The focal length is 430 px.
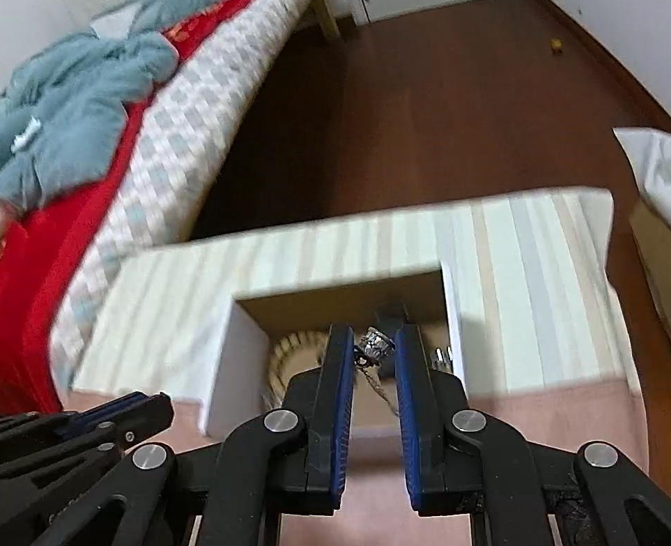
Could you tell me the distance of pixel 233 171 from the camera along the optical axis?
144.9 centimetres

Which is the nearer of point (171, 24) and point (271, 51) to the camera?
point (271, 51)

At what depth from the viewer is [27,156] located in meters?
0.686

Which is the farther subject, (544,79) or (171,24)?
(171,24)

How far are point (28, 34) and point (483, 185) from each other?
290.4 cm

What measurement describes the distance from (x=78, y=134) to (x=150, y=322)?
45.0 centimetres

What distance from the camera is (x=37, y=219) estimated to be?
25.60 inches

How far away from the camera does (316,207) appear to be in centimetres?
118.6

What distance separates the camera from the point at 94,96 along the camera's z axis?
0.706 m

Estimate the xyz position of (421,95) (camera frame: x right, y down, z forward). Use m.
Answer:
(0.295, -0.612, 1.381)

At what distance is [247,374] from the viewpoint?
13.48 inches

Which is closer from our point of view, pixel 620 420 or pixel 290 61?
pixel 620 420

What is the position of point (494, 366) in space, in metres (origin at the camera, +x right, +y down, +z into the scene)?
(0.118, 0.073, 0.304)

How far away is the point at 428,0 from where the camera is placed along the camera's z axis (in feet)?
6.144

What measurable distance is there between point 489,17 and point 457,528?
80.42 inches

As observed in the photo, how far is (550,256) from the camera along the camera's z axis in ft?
1.123

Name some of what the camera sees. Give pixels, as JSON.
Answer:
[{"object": "thin chain", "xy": [380, 390]}]

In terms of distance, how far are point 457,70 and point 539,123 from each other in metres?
0.472
